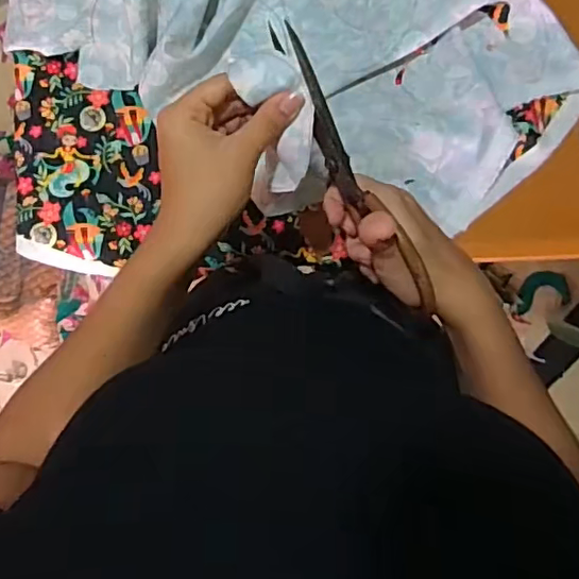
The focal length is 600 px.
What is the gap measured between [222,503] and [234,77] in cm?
33.1

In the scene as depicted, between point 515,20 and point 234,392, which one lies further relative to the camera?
point 515,20

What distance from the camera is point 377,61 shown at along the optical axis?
57.1 centimetres

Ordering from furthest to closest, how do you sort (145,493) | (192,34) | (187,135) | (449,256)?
(192,34) > (145,493) > (449,256) > (187,135)

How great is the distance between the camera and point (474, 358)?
383mm

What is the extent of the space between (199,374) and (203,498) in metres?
0.095

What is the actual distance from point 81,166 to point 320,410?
0.342m

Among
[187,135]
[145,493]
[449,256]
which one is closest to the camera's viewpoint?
[187,135]

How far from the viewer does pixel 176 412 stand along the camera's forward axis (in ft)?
1.594

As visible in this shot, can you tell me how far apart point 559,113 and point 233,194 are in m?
0.419

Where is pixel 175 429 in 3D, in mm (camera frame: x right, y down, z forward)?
(-91, 109, 485)

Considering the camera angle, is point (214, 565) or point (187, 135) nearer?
point (187, 135)

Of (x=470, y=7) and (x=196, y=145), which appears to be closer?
(x=196, y=145)

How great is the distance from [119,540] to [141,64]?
0.421 metres

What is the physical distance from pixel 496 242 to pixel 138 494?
50.0cm

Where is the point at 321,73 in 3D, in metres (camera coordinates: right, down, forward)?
(0.031, -0.213, 0.569)

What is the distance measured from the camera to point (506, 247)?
2.421 feet

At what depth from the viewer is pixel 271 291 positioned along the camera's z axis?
0.495 m

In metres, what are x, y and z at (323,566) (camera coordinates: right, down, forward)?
(0.024, 0.207, 0.491)

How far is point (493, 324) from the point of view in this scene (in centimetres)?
37.6

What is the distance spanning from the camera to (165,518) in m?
0.477

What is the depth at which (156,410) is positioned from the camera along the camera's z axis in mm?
477

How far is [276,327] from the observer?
19.69 inches
